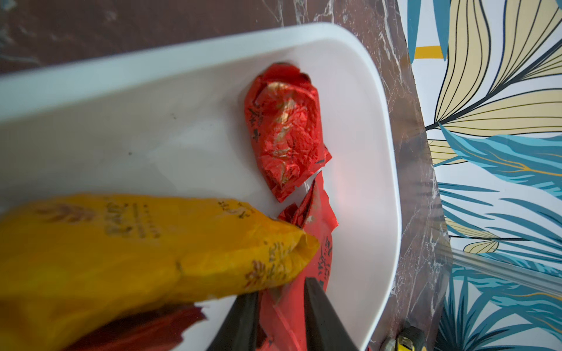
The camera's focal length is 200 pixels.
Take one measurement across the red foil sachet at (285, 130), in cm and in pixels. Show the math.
Actual size ≈ 4.1 cm
Edges: (251, 139), (321, 121)
Size in pixels = √((321 - 251)² + (139 - 121)²) = 72 px
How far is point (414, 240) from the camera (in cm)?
37.2
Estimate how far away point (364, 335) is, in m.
0.122
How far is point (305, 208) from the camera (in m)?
0.131
